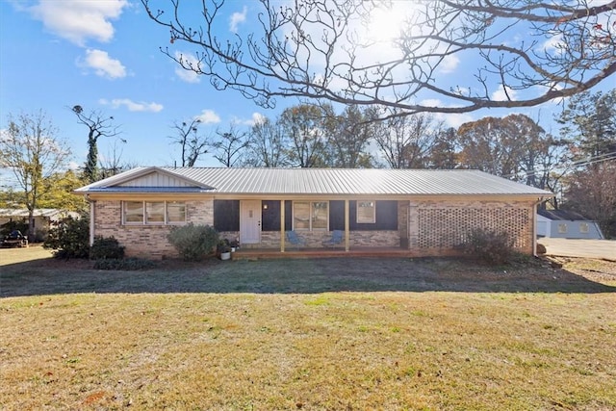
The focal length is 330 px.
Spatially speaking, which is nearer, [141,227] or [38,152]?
[141,227]

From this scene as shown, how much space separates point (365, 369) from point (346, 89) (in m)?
2.95

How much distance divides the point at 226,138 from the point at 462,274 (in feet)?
87.1

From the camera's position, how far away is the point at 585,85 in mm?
2426

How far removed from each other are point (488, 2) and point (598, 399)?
12.1 ft

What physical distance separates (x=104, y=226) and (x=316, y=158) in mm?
20830

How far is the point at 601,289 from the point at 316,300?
778cm

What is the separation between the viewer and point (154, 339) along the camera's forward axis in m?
4.61

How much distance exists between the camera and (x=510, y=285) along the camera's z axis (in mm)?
9070

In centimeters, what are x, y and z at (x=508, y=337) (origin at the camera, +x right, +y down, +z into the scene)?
(287, 188, 476)

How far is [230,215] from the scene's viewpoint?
14.1 m

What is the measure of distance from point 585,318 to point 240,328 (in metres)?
5.94

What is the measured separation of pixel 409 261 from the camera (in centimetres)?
1232

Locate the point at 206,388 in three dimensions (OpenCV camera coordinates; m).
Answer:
(-1.00, 1.80, 3.29)

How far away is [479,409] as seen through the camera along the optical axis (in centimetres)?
296

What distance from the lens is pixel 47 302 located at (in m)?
6.59

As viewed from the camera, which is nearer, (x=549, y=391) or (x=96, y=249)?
(x=549, y=391)

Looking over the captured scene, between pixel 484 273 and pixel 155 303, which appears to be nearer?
pixel 155 303

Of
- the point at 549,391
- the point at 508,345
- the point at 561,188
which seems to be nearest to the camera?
the point at 549,391

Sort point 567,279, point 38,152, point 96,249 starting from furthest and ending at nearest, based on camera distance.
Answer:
point 38,152 > point 96,249 > point 567,279

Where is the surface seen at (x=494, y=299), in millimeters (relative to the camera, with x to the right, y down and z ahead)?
(4044, 2048, 7238)

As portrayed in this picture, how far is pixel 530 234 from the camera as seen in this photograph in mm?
13305

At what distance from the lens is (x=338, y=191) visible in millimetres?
13156
